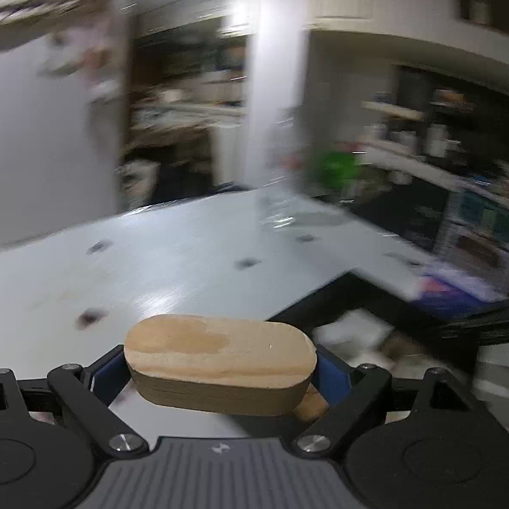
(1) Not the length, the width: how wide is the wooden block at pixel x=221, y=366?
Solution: 3.6 cm
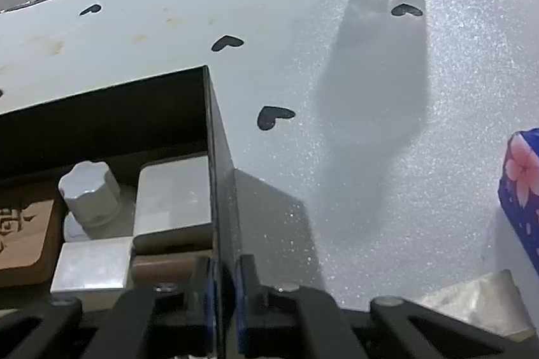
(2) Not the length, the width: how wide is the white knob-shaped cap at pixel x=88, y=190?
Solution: 2.7 cm
